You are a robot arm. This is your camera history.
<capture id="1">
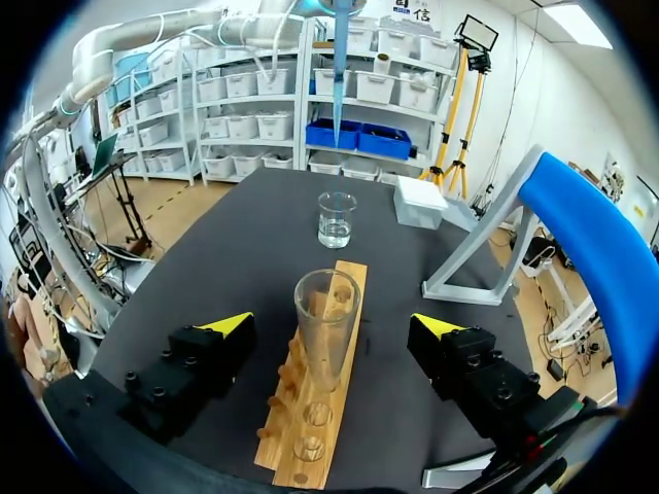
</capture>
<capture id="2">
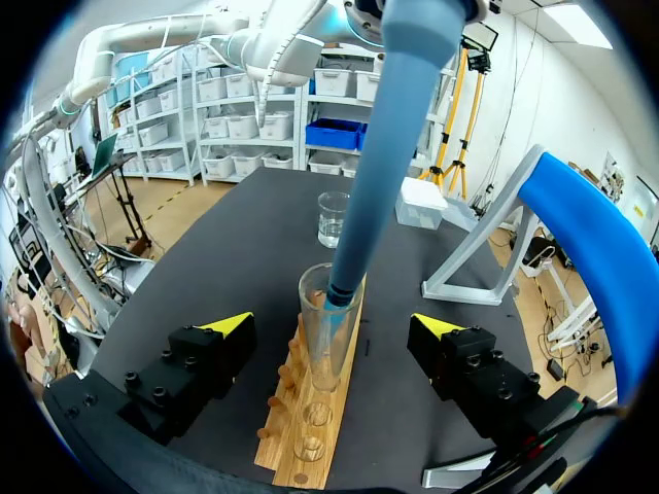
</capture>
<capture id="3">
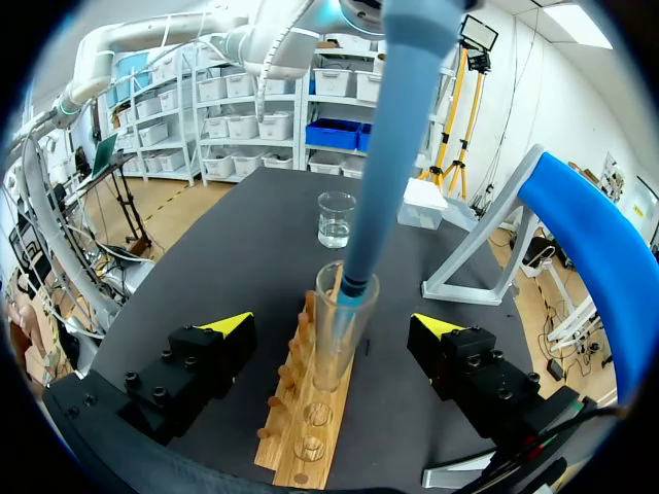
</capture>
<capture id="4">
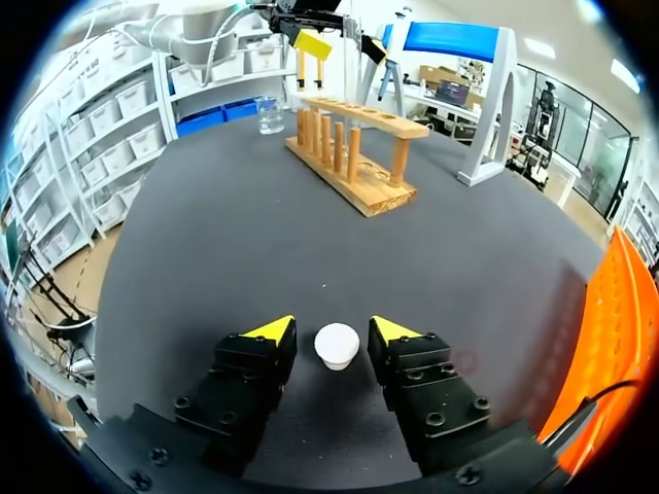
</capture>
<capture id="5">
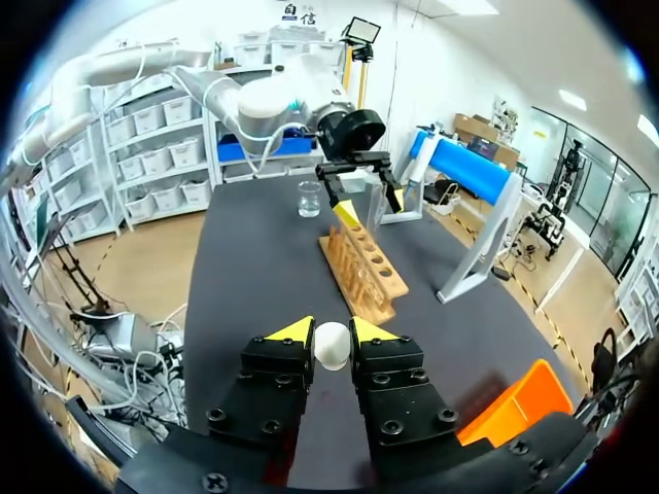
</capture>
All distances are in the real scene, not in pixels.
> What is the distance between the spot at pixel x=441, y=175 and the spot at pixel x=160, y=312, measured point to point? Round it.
The distance is about 2.9 metres.
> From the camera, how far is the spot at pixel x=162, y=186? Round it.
The spot at pixel x=162, y=186 sits about 1.7 metres away.
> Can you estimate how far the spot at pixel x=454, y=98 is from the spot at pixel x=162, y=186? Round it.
About 4.1 metres, straight-line.
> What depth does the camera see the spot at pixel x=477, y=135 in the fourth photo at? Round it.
The spot at pixel x=477, y=135 in the fourth photo sits about 0.2 metres away.
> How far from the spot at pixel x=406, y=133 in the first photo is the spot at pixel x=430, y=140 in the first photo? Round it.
Close to 0.3 metres.
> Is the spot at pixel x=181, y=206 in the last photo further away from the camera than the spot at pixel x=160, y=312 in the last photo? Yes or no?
yes
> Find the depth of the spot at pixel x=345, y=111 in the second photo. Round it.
1.9 metres or so.
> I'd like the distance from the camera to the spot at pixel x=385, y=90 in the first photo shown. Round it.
Close to 1.2 metres.
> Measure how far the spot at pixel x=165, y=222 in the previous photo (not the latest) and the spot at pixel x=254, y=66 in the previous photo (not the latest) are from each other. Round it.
About 1.8 metres.
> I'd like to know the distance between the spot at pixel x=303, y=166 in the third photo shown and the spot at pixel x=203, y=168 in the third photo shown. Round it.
1.2 metres or so.
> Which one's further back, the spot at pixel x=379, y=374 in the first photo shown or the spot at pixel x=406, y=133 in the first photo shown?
The spot at pixel x=406, y=133 in the first photo shown is further away.
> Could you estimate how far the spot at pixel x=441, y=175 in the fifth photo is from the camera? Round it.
Maybe 2.1 metres.
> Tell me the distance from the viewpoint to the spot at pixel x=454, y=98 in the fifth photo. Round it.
Around 2.4 metres.
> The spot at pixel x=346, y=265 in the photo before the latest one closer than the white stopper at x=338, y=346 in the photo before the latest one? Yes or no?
no
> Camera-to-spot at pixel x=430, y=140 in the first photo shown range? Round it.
Close to 1.8 metres.
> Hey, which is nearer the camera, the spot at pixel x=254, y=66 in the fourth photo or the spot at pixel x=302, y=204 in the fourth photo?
I'd say the spot at pixel x=302, y=204 in the fourth photo.
